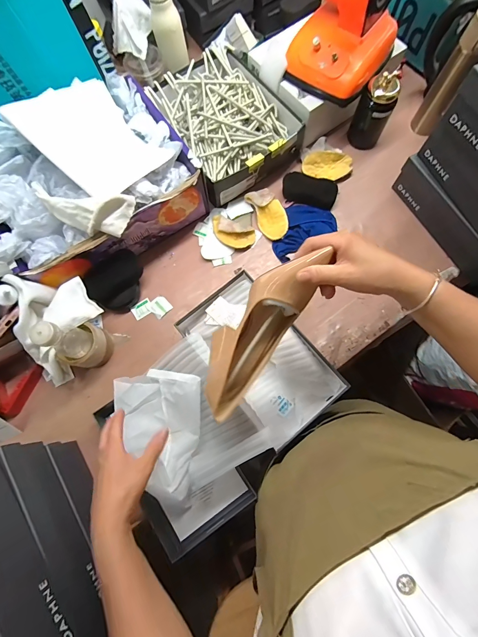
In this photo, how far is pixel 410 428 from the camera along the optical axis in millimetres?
350

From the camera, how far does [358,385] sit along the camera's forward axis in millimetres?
1064

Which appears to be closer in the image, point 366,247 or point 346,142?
point 366,247

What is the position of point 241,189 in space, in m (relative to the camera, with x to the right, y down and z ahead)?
(0.005, -0.299, 0.709)

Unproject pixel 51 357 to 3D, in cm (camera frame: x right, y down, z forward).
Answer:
(-36.2, 7.4, 59.0)

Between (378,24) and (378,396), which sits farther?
(378,396)

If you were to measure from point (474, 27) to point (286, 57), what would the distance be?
0.343 metres

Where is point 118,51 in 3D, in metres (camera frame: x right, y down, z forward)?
(-0.281, -0.619, 0.711)

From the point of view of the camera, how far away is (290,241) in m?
0.696

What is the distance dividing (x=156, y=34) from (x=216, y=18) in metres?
0.207

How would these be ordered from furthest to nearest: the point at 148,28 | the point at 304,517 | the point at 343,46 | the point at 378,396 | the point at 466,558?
the point at 378,396 > the point at 148,28 > the point at 343,46 > the point at 304,517 > the point at 466,558

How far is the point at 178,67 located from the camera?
2.420 ft

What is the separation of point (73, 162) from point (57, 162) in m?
0.026

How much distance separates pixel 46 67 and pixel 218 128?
33.4 cm

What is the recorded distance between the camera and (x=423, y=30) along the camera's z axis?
0.740 meters

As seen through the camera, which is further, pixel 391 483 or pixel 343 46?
pixel 343 46

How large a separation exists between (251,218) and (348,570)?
660 mm

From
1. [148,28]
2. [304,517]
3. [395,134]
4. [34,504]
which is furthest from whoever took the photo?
[395,134]

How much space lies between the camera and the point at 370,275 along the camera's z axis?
337mm

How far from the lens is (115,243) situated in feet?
2.060

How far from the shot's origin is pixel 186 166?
0.633 metres

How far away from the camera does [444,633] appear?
0.545ft

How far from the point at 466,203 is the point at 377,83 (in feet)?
1.024
